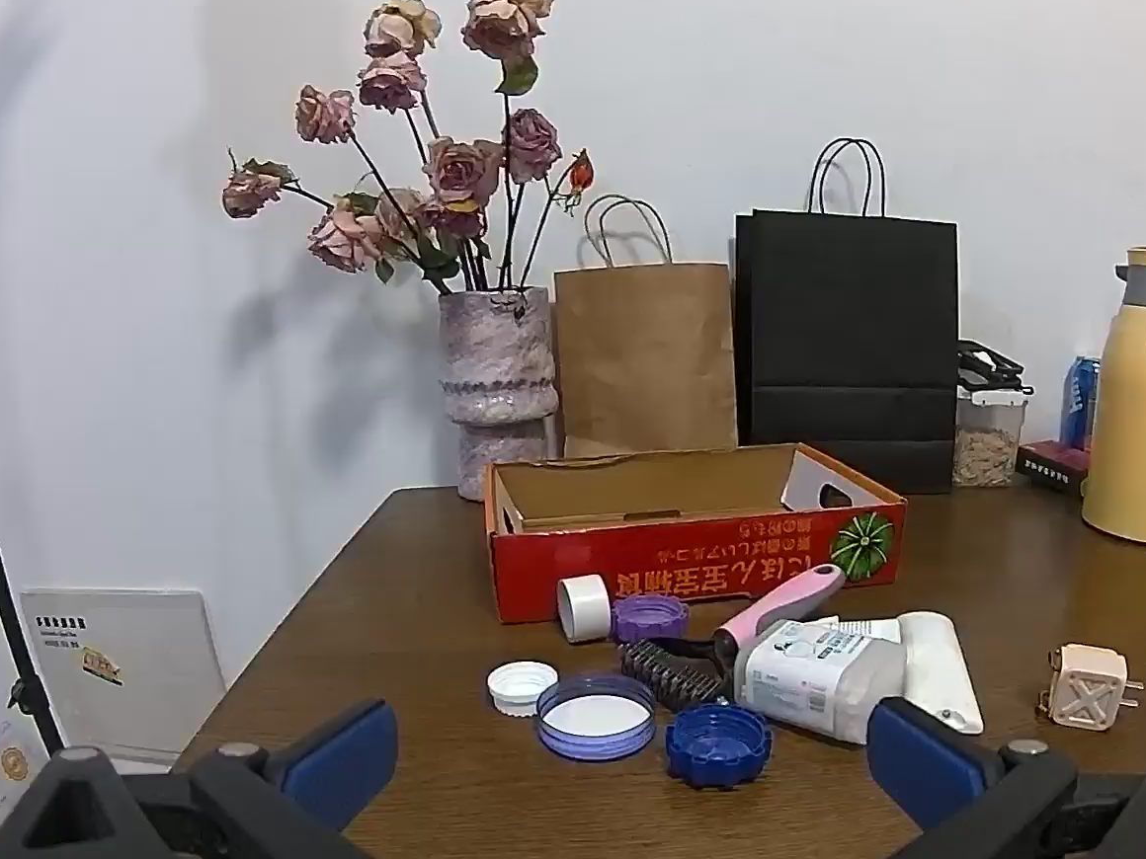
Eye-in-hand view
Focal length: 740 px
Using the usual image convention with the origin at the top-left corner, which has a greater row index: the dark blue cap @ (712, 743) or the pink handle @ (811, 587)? The dark blue cap
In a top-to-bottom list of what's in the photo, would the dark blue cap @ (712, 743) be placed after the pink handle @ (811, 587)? Yes
